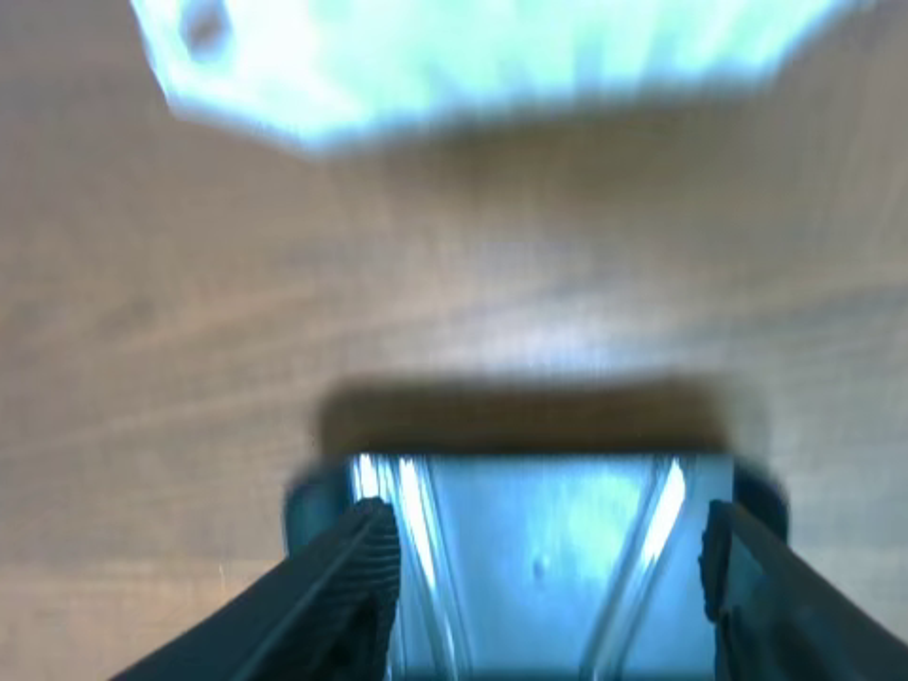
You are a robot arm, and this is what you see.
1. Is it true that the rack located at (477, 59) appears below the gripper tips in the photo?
no
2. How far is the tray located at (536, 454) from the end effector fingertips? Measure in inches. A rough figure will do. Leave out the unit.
6
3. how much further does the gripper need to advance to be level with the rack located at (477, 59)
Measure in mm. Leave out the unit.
154
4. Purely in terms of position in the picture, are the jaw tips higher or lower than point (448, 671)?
higher
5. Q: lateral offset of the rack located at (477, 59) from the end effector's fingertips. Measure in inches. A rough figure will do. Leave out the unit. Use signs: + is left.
1
